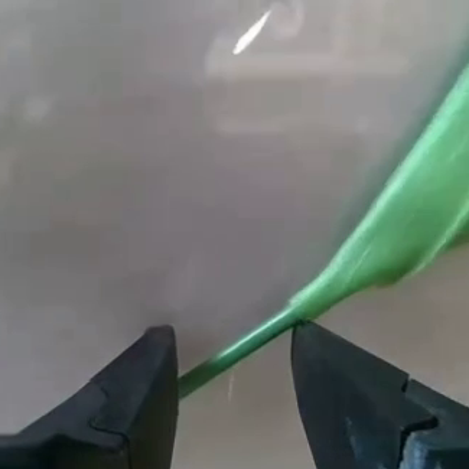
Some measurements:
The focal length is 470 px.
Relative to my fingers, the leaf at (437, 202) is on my right.
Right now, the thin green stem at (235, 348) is 5 mm from the gripper tips.
